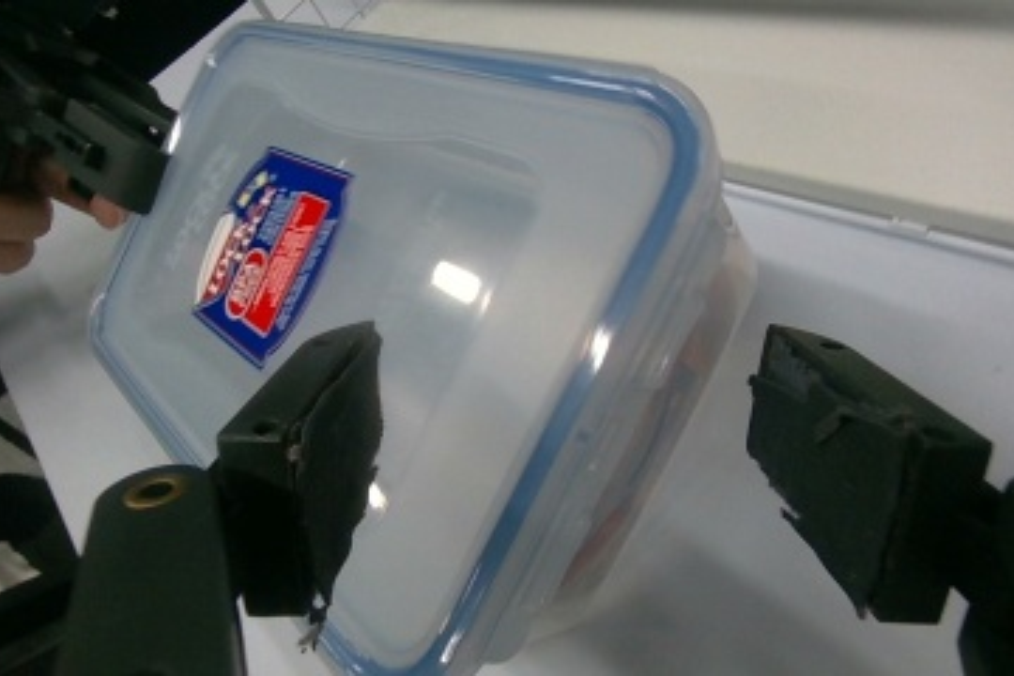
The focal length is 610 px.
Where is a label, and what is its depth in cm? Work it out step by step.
Pixel: (280, 218)
Endpoints: (228, 341), (307, 157)
Size in the image = √((307 − 228)² + (341 − 157)²) = 200 px
Actual size ≈ 5.7 cm
Depth = focal length × actual size / size in the image = 610 × 5.7 / 200 = 17.4 cm
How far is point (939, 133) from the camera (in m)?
0.18
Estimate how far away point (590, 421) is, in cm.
11.3
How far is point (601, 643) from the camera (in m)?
0.15
